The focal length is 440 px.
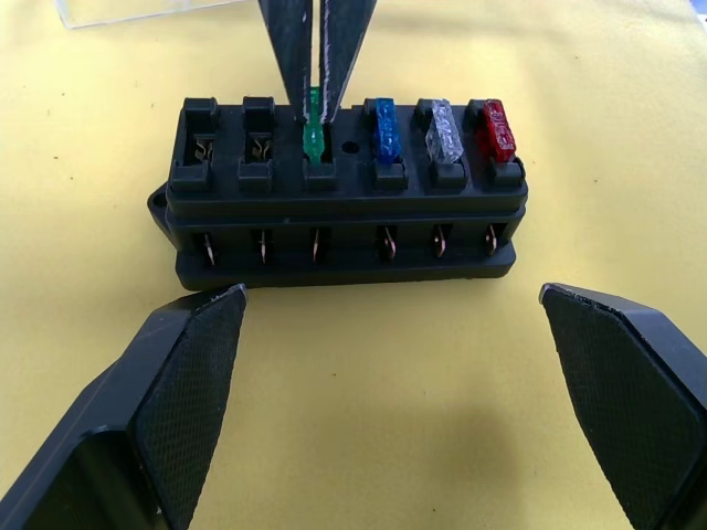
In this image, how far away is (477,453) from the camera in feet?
0.34

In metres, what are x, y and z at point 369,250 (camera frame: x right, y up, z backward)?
(0.005, 0.003, -0.120)

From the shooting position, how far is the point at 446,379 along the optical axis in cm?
11.2

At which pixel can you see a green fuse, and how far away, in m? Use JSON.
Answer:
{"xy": [315, 131], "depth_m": 0.104}

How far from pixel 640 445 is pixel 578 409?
0.062 ft

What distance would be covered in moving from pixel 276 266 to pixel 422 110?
0.06m

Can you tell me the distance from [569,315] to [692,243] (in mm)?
89

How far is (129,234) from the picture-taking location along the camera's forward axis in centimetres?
12.9

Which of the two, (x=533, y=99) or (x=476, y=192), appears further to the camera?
(x=533, y=99)

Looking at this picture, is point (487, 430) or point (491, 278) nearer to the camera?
point (487, 430)

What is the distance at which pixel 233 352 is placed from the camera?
0.302 ft

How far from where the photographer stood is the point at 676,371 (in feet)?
0.20

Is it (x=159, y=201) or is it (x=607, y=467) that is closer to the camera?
(x=607, y=467)

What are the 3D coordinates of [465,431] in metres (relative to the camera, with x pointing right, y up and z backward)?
(0.028, -0.041, -0.105)

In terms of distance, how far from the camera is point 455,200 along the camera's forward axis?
10.9 centimetres

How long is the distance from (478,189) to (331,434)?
0.230ft

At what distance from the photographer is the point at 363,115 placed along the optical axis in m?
0.12

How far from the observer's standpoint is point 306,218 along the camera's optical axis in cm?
10.8
